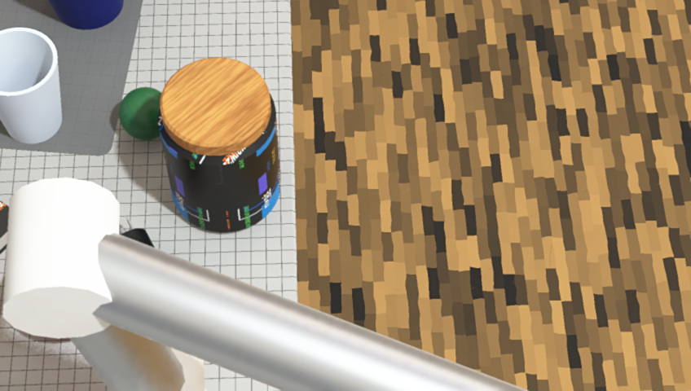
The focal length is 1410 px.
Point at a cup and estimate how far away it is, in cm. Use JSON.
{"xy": [23, 72], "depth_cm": 113.6}
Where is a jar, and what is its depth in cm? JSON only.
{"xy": [220, 144], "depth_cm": 99.6}
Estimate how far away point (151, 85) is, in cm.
117.2
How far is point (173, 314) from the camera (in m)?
0.738
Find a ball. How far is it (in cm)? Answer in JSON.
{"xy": [141, 113], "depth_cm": 110.9}
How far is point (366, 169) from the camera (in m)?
2.110
